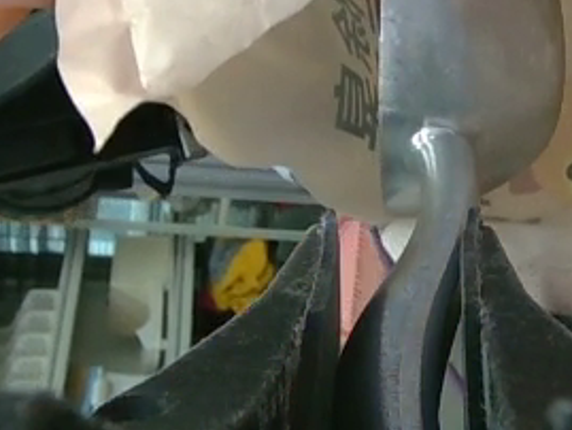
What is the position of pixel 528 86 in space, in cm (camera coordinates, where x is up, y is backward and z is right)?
(2.6, -16.4, 4.9)

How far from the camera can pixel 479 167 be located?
0.550 ft

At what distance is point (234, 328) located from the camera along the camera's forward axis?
0.101 meters

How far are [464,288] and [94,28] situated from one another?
11.2 cm

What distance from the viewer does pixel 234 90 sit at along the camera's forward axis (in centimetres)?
17.6

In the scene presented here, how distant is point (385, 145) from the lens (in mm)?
171

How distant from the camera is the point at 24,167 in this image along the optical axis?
27.6 centimetres

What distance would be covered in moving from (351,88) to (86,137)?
123 mm

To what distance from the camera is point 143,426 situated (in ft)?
0.240

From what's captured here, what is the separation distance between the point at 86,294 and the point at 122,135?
2570mm

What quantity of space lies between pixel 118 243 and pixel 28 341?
40.8 centimetres

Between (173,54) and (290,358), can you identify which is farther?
(173,54)

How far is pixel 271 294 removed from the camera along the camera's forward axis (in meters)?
0.111

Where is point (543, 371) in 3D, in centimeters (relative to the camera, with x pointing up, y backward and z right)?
(-1.6, -8.1, 2.5)

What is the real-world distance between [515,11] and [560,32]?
0.012 metres

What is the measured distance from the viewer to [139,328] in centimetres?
268.9

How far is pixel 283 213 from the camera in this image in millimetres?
2889

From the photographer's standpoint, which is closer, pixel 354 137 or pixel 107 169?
pixel 354 137

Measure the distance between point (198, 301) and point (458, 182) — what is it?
2648mm

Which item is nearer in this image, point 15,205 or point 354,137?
point 354,137

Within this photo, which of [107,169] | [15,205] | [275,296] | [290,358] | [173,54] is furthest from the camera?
[15,205]

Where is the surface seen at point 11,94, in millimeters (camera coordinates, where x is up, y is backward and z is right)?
(35, -252, -77)

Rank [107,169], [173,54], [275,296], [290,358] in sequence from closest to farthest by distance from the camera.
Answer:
[290,358], [275,296], [173,54], [107,169]
